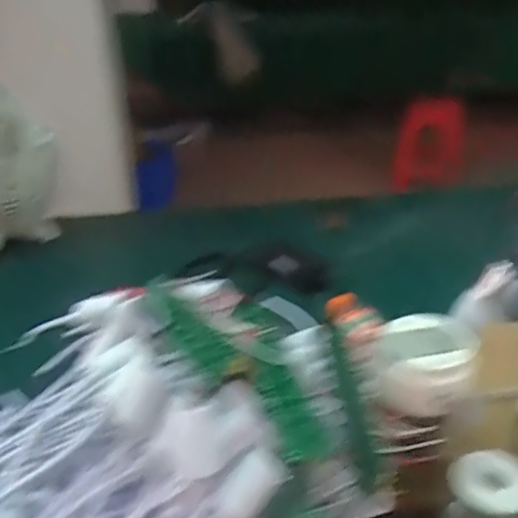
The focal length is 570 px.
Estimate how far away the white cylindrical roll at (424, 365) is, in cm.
49.1
